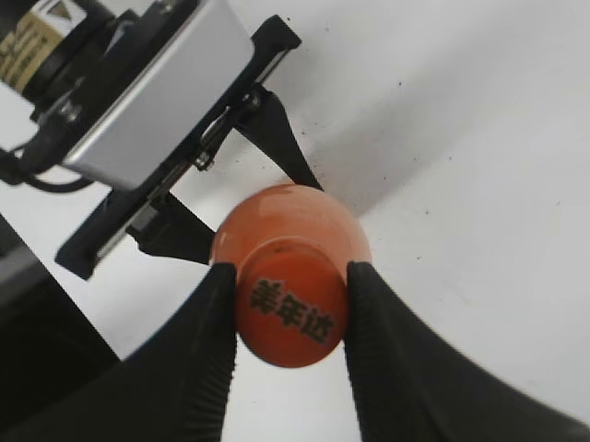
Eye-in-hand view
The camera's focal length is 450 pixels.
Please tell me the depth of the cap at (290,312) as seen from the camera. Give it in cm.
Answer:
11.2 centimetres
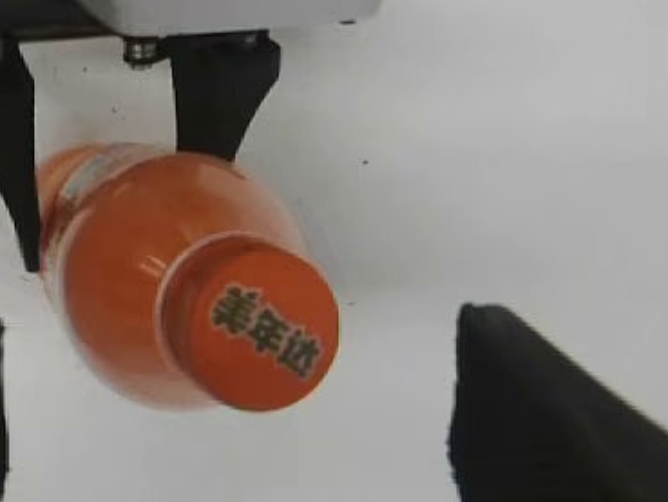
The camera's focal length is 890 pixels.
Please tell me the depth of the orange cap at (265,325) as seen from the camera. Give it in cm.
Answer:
15.5 centimetres
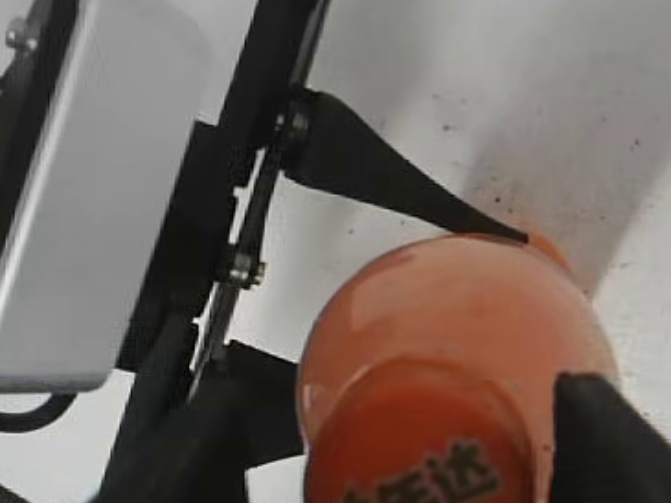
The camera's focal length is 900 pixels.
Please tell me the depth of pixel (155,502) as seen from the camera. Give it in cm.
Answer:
8.8 centimetres
